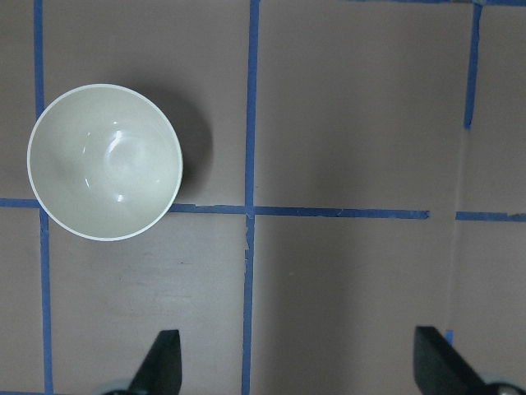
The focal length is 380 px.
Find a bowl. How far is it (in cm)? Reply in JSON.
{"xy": [104, 155], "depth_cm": 43.6}
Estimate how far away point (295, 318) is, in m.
0.452
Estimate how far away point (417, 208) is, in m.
0.438
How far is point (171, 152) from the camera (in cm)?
42.1
